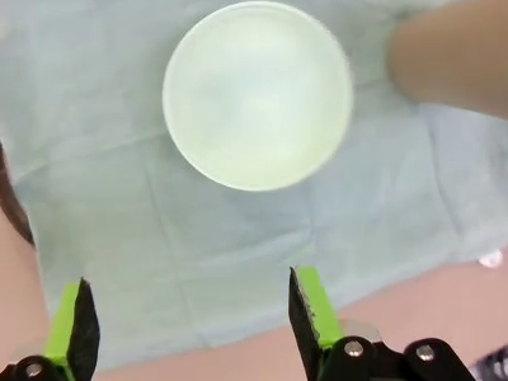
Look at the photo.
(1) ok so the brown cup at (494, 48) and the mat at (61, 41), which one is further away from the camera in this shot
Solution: mat
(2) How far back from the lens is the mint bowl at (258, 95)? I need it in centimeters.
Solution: 30.2
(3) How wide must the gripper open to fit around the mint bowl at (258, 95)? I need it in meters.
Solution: 0.117
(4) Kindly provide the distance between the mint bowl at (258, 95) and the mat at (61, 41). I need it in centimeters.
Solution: 14.4
